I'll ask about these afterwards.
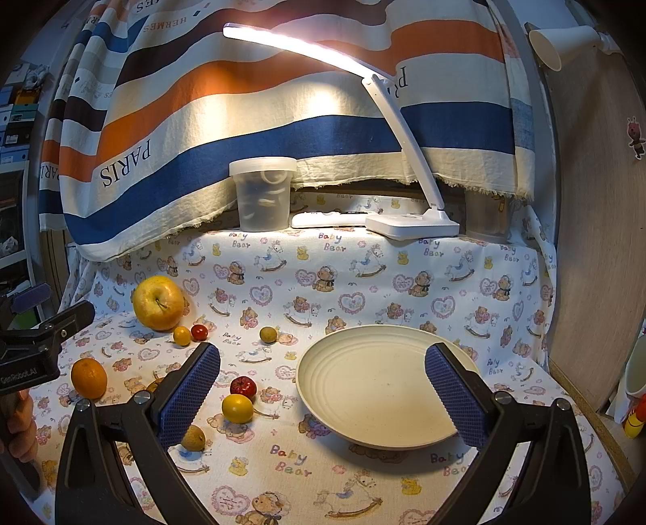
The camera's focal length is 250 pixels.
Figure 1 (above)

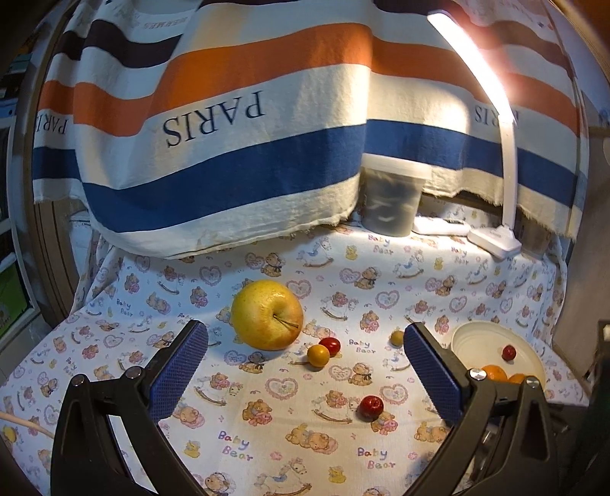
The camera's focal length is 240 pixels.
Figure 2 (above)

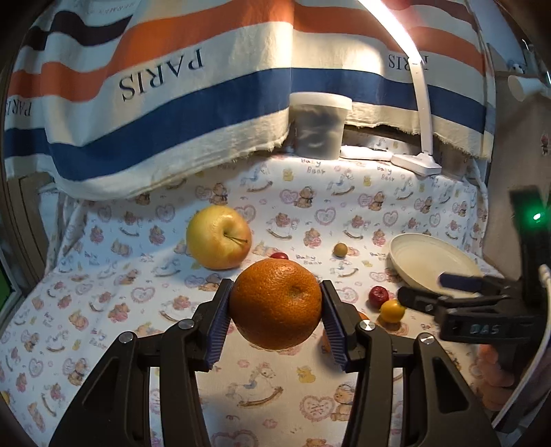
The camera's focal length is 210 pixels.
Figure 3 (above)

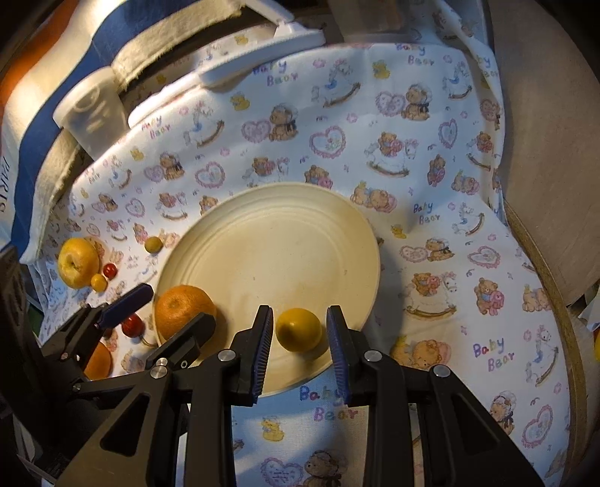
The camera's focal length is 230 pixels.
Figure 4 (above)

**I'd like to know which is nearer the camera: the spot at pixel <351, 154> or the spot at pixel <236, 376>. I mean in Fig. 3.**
Should be the spot at pixel <236, 376>.

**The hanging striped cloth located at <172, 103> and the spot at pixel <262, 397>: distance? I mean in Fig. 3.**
I get 33.9 centimeters.

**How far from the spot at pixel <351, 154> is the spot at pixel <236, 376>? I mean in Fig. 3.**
It comes to 36.9 centimeters.

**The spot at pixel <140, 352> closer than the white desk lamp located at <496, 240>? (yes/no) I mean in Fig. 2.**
yes

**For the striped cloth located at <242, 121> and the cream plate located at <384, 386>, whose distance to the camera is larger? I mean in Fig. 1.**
The striped cloth sits farther back.

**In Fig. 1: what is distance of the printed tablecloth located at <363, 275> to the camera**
About 32.9 centimeters.

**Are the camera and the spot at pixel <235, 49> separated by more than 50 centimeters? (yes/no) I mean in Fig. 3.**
no

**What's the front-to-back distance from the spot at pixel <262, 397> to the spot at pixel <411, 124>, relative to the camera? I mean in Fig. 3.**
20.8 centimeters behind.

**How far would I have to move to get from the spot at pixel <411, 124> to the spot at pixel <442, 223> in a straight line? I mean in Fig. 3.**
My estimate is 22.9 centimeters.

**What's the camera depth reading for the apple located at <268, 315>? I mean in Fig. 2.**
Close to 25.9 centimeters.

